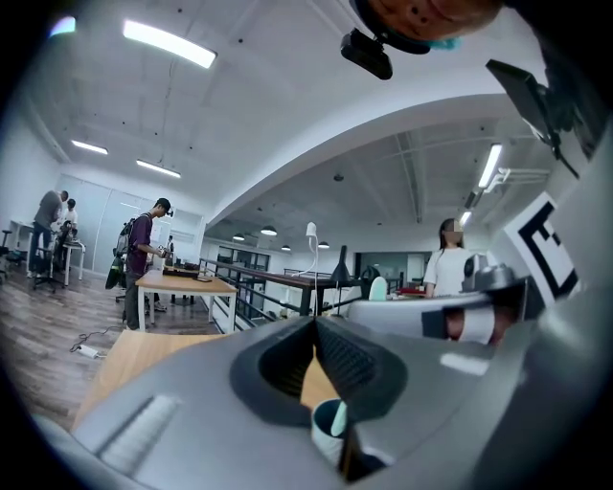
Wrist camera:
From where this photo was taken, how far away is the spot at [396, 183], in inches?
122.1 inches.
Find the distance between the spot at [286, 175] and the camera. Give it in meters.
1.558 meters.
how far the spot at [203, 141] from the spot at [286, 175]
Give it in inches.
104.1 inches.
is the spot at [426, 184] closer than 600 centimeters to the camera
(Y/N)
Y.
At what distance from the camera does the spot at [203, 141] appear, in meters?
2.331 meters.
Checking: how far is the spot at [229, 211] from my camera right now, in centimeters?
277.0 centimeters.
